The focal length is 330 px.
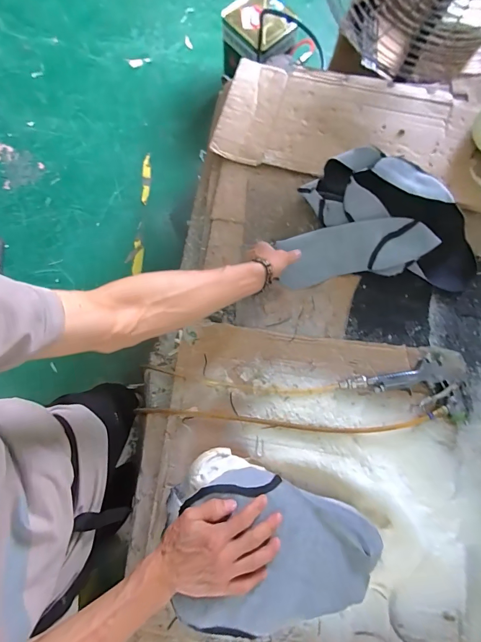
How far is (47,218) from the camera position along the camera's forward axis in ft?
5.02

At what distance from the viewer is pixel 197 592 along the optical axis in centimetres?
43.3

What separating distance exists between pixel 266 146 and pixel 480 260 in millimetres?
512

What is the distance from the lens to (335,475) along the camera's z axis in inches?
24.16

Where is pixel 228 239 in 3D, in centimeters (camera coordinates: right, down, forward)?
(-2.7, -17.6, 72.0)

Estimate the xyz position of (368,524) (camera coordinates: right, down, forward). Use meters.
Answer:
(0.210, 0.333, 0.546)

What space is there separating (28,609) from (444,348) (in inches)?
29.60

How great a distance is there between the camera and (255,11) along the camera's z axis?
130.0 centimetres

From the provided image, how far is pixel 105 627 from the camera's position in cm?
36.5

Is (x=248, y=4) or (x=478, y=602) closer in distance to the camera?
(x=478, y=602)

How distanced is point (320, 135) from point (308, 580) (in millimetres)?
826

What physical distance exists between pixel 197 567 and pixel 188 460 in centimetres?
21.4

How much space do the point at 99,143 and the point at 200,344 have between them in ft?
4.62

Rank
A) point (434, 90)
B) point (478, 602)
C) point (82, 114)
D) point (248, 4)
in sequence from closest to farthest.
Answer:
1. point (478, 602)
2. point (434, 90)
3. point (248, 4)
4. point (82, 114)

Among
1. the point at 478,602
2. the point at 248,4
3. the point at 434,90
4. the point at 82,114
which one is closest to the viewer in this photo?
the point at 478,602

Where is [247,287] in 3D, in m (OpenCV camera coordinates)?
(0.011, -0.053, 0.526)

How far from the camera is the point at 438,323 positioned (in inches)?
26.63

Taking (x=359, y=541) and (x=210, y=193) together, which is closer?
(x=359, y=541)

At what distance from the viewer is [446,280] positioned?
2.208ft

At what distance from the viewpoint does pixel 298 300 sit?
0.69 m

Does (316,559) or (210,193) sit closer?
(316,559)

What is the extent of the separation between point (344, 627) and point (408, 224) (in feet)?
2.39

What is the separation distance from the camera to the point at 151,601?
40.4 centimetres
